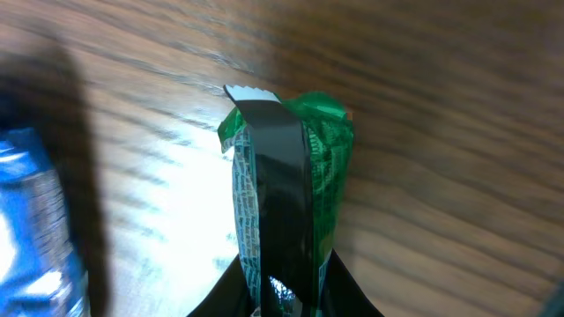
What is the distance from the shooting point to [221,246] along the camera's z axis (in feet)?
0.388

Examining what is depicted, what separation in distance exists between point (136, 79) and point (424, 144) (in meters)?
0.102

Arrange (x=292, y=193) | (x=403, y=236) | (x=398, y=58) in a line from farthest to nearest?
(x=403, y=236)
(x=398, y=58)
(x=292, y=193)

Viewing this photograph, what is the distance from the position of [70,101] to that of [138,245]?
0.062m

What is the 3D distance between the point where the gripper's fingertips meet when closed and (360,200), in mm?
37

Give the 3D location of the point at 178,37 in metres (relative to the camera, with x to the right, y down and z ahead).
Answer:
(-0.034, -0.039, 0.091)

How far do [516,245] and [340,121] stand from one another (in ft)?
0.336

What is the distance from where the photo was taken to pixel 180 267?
12.3cm

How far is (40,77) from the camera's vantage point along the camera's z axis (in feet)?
0.319

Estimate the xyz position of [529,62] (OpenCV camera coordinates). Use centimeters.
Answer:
(7.7, -3.1, 8.9)

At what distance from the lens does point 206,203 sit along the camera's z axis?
111 mm

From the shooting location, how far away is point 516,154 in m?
0.100

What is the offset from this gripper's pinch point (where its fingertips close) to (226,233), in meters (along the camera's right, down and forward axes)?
(-0.022, -0.003, 0.021)

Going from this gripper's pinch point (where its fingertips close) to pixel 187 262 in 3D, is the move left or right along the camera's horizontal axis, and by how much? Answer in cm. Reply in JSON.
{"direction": "left", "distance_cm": 4.0}

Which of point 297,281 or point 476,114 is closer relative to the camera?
point 297,281

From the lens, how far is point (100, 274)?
0.126m

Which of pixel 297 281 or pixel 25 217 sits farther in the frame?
pixel 25 217

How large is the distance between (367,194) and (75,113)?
11.0 cm

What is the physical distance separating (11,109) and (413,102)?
5.55 inches

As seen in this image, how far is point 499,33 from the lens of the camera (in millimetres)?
87

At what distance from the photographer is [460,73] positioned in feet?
0.300

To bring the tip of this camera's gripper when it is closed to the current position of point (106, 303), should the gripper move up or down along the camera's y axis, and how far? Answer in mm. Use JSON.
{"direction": "down", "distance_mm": 34}

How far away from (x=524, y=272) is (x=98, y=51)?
182mm

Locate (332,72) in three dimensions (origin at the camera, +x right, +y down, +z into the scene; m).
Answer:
(0.016, -0.028, 0.093)

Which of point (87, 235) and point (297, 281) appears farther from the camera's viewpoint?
point (87, 235)

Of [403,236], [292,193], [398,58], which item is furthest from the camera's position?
[403,236]

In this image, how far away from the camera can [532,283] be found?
11.9 centimetres
